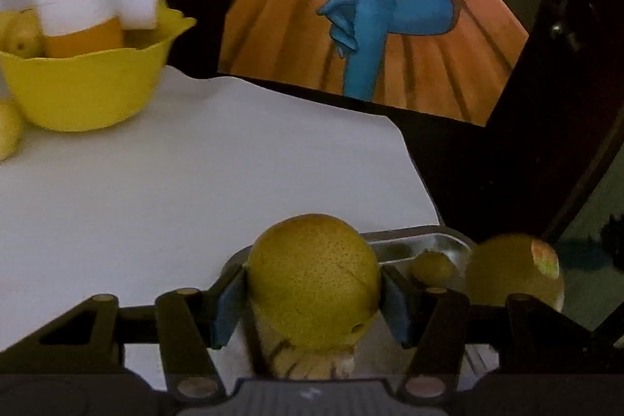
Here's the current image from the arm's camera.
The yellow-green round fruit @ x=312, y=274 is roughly 5.1 centimeters across.
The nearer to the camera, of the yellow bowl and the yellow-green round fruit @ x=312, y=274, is the yellow-green round fruit.
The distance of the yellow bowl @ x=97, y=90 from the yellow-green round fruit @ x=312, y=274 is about 26.1 centimeters.
